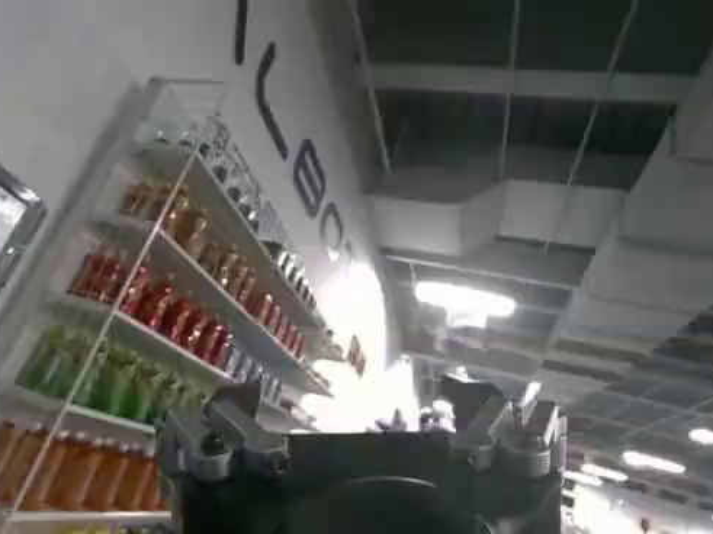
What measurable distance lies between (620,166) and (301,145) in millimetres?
2823

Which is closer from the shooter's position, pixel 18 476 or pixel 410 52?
pixel 18 476

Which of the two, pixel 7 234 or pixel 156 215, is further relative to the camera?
pixel 156 215

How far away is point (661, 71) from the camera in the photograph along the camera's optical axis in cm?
318.0

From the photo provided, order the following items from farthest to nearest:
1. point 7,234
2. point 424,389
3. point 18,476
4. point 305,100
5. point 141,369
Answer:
point 424,389 → point 305,100 → point 141,369 → point 18,476 → point 7,234

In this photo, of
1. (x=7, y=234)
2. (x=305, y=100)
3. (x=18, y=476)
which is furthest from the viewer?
(x=305, y=100)

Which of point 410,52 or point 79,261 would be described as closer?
point 79,261

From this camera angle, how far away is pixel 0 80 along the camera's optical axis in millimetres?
1367

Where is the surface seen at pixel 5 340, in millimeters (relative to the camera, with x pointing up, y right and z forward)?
(-227, -1093, 1428)

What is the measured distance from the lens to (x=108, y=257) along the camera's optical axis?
5.404 feet

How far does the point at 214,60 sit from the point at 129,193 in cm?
93.3

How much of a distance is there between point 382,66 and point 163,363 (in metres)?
2.975

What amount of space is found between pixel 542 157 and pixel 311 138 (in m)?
2.304

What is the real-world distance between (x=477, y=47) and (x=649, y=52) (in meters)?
1.130

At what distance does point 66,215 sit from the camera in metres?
1.650

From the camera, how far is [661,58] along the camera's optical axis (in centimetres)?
319.1

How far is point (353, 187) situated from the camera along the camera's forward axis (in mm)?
4725

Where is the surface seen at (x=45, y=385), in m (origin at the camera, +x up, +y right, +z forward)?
(-0.366, -0.963, 1.428)

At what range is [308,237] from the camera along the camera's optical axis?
3866 millimetres

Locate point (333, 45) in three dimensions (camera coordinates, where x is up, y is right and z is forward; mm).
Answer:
(1690, -181, 3696)

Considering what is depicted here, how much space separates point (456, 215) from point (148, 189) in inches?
139.06

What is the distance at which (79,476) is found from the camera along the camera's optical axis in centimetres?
145.3

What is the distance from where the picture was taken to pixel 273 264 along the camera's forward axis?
8.407 ft
